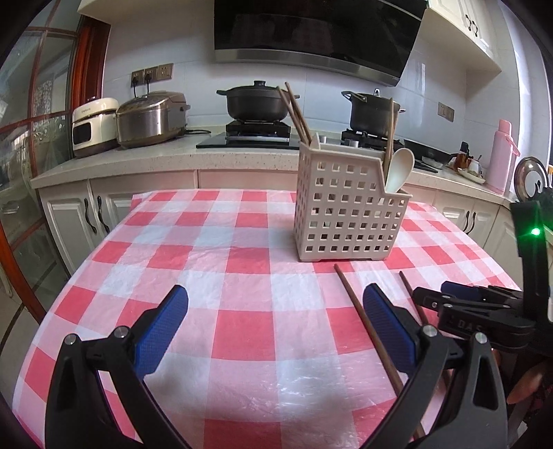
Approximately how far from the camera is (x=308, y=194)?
0.771 ft

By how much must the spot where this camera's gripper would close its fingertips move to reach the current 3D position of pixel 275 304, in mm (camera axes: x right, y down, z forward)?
(0, 47, 87)

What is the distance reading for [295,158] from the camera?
0.473 metres

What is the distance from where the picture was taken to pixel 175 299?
97 millimetres

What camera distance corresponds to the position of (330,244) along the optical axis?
271 mm

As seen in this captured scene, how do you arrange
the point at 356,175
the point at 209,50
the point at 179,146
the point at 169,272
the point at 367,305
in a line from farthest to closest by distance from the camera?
the point at 209,50 > the point at 179,146 > the point at 169,272 > the point at 356,175 > the point at 367,305

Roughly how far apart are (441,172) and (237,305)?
2.895 feet

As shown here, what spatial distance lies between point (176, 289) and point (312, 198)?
0.177 m

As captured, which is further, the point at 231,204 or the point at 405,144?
the point at 405,144

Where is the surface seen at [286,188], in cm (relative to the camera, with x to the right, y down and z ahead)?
(2.6, -9.6, 52.3)

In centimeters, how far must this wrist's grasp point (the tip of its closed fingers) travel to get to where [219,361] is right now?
9.7

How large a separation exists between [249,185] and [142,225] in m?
0.269

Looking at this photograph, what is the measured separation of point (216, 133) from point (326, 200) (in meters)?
0.823

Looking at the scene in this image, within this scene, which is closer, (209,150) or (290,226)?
(290,226)

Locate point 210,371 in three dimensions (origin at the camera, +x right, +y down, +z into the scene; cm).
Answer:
(-5.4, 12.1, 14.3)

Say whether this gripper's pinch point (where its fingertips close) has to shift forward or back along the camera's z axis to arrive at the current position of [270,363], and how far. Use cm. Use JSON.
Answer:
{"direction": "forward", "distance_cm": 2.6}

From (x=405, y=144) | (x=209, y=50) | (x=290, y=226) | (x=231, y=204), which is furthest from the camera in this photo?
(x=405, y=144)

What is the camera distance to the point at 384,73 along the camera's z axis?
74.2cm

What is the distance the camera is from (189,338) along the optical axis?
16.9cm

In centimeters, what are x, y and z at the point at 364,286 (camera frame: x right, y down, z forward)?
(11.1, 7.4, 24.4)

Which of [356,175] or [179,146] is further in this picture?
[179,146]

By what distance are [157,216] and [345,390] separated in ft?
1.348

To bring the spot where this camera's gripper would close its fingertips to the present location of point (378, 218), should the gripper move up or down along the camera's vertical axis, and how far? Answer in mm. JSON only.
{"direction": "up", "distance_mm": 46}

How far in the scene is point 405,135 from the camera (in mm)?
1015

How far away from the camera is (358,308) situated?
211mm

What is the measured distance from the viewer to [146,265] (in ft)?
0.818

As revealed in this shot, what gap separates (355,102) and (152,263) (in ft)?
2.732
